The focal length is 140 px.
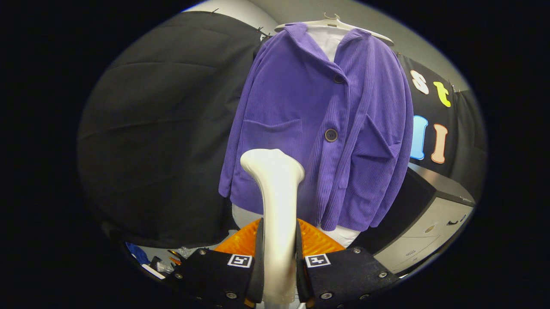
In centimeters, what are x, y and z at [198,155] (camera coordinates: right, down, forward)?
(-45.6, -3.2, 70.1)

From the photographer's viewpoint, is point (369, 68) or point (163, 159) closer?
point (369, 68)

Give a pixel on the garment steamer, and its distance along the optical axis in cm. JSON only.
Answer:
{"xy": [276, 206], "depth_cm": 12.5}

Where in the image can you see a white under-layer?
(329,40)

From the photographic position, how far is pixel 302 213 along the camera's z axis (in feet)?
0.750

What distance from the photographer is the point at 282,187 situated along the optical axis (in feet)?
0.456

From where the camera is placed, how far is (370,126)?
7.17 inches

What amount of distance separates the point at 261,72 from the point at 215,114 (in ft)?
1.843

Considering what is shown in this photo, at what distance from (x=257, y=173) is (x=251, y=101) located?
7.87 inches

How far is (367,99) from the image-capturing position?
0.584 ft

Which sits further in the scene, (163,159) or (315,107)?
(163,159)

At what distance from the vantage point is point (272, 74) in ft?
0.771

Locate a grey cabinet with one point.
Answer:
[424, 232]

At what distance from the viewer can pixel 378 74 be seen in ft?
0.542

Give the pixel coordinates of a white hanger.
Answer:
[334, 24]

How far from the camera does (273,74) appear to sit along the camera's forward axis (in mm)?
234

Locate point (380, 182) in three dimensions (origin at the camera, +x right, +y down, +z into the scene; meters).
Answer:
(0.180, 0.045, 0.201)

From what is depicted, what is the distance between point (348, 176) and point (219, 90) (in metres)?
0.806

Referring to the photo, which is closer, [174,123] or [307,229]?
[307,229]

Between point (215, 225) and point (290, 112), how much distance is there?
3.726 feet

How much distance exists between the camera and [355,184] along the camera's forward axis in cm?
21.4

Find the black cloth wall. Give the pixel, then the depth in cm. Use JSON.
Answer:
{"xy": [163, 128], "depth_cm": 48.8}
